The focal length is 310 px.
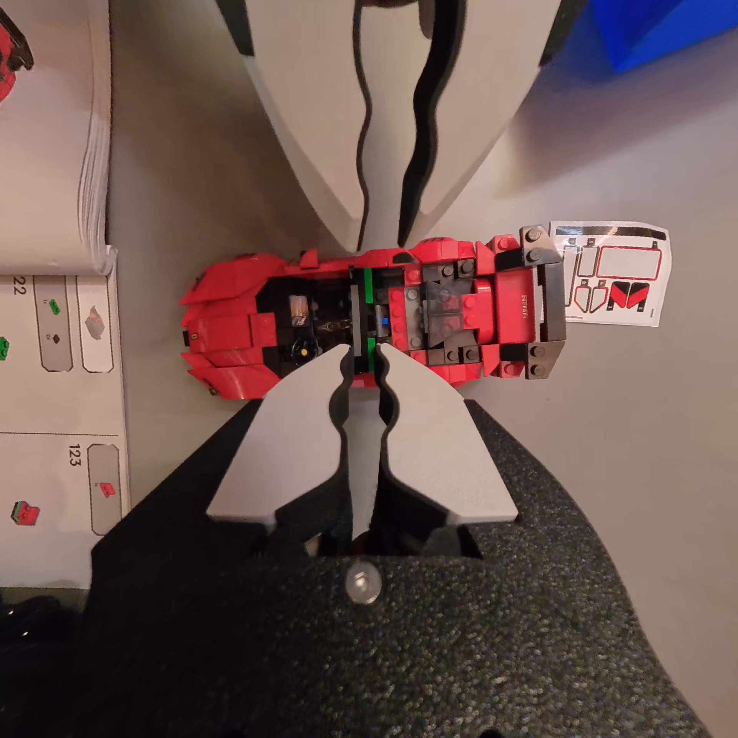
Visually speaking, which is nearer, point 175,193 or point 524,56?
point 524,56

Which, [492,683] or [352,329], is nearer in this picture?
[492,683]

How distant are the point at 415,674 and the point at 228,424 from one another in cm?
6.7

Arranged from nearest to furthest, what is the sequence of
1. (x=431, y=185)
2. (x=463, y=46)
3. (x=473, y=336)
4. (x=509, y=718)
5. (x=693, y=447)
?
(x=509, y=718) → (x=463, y=46) → (x=431, y=185) → (x=473, y=336) → (x=693, y=447)

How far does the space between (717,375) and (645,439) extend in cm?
5.3

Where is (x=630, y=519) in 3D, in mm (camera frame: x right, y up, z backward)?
(155, -89, -183)

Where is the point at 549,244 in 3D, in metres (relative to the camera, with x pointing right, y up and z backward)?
(0.075, 0.051, -0.128)

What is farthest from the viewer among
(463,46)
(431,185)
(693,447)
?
(693,447)

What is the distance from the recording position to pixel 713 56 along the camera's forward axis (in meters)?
0.16

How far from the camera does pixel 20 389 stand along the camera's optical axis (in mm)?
172

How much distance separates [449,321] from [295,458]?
0.10 meters

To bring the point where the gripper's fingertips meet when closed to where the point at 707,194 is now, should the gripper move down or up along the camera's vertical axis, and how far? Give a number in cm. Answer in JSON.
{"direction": "up", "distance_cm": 8.5}

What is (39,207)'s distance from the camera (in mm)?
146

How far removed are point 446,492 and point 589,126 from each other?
0.21m

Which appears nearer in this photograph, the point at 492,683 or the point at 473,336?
the point at 492,683

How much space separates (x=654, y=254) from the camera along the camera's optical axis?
167 millimetres

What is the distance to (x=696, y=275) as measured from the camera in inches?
6.72

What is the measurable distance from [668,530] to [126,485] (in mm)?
318

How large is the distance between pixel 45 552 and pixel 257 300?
7.80 inches

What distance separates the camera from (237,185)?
165 mm

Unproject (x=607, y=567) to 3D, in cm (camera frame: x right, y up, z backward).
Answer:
(4.3, -3.6, -5.6)

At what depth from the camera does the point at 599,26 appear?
15.9 cm

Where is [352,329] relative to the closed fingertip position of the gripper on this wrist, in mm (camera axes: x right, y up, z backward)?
(-6, 11, -9)

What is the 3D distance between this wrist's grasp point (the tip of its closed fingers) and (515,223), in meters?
0.11

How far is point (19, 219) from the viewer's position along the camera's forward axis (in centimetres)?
14.7

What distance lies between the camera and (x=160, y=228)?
167 millimetres

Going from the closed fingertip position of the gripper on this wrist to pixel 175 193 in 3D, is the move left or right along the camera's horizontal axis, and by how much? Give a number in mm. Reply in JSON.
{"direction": "left", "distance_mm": 102}
